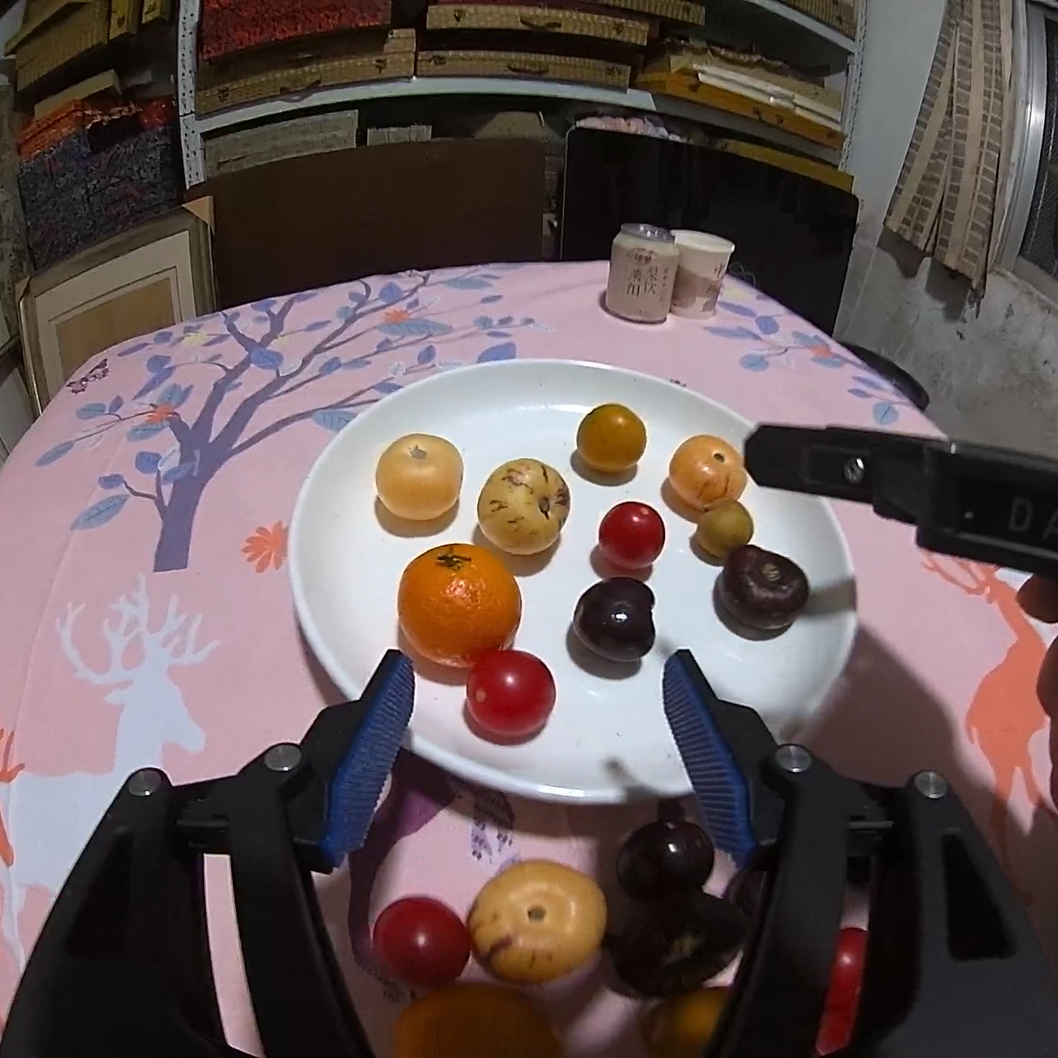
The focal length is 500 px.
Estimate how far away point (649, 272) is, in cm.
41.4
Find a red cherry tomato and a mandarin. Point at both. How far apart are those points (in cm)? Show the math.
Red cherry tomato: pixel (632, 534), depth: about 20.8 cm
Mandarin: pixel (461, 601), depth: about 16.6 cm
Gap in the image plane: about 6.9 cm
Depth gap = 20.8 - 16.6 = 4.2 cm
Distance = sqrt(gap in the image plane^2 + depth gap^2) = sqrt(6.9^2 + 4.2^2) = 8.1 cm
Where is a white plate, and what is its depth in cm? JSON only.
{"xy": [605, 747], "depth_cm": 16.7}
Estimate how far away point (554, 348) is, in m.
0.399
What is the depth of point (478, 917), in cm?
11.1
